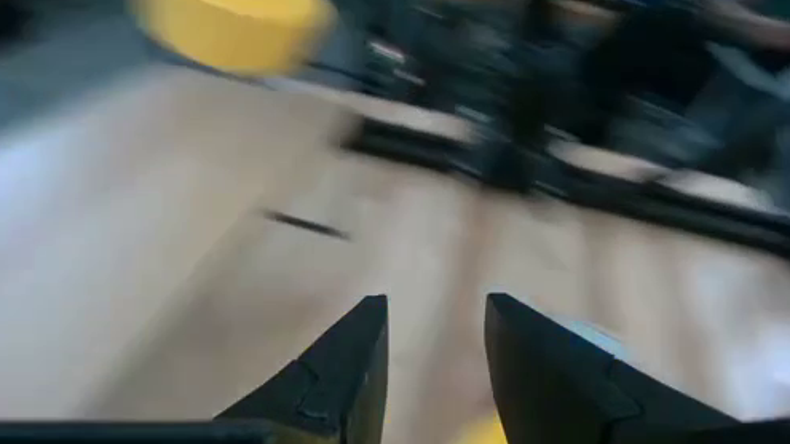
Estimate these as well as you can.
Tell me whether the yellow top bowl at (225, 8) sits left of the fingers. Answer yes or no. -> Yes.
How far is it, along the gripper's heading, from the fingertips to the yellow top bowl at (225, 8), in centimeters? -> Measured along the approach axis, the fingertips are short of the yellow top bowl at (225, 8) by 23.7 cm.
